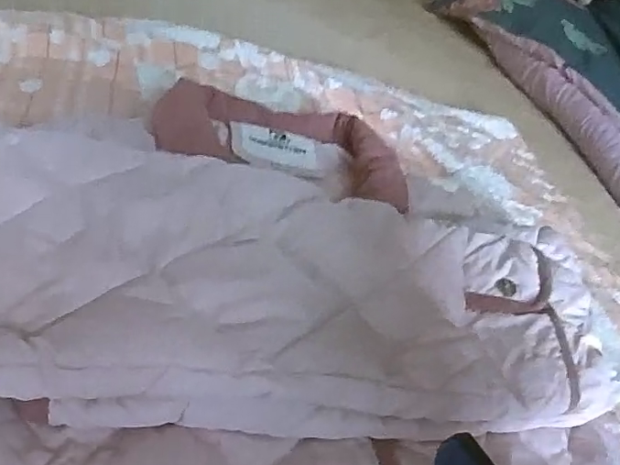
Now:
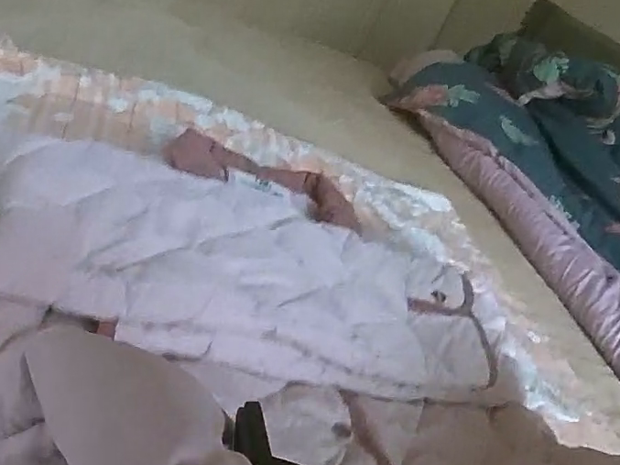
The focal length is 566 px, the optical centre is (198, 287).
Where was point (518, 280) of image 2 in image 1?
[598, 218]
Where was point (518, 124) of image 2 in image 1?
[582, 28]
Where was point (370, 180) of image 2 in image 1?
[419, 109]
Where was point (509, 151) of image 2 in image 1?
[576, 61]
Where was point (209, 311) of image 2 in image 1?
[172, 375]
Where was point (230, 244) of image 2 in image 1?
[208, 262]
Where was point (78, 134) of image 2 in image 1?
[46, 105]
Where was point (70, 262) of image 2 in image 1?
out of view
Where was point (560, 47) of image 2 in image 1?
out of view
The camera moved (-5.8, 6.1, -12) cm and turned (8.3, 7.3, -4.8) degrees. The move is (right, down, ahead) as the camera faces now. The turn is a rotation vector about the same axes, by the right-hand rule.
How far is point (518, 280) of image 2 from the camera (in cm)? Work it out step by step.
Same point in image 1: (598, 218)
Lens distortion: too large to triangulate
Depth ≈ 86.6 cm
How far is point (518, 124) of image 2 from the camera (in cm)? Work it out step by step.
Same point in image 1: (582, 28)
Lens distortion: too large to triangulate
Depth ≈ 120.7 cm
